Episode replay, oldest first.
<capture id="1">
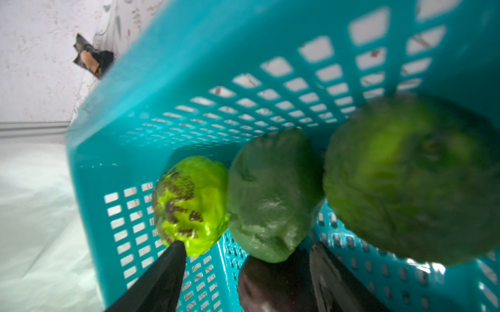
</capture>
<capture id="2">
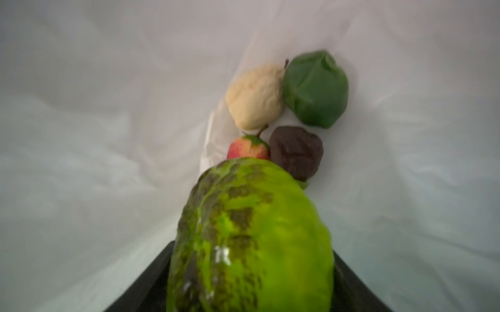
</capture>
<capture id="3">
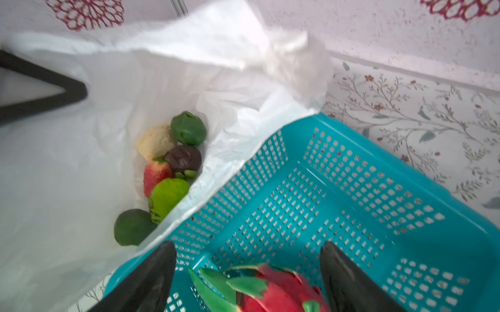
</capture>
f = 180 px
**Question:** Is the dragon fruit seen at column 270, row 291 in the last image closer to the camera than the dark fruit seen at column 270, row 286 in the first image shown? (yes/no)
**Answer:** no

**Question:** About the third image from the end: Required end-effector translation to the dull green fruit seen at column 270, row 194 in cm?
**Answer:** right: 1.1, then up: 2.9, then forward: 1.1

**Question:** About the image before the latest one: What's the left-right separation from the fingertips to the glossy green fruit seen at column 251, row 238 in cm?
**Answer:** right: 0.1

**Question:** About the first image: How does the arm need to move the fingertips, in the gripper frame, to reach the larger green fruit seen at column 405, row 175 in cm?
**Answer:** right: 4.6, then up: 5.9, then back: 1.9

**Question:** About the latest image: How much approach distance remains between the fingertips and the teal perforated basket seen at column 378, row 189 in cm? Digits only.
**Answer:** 12.5

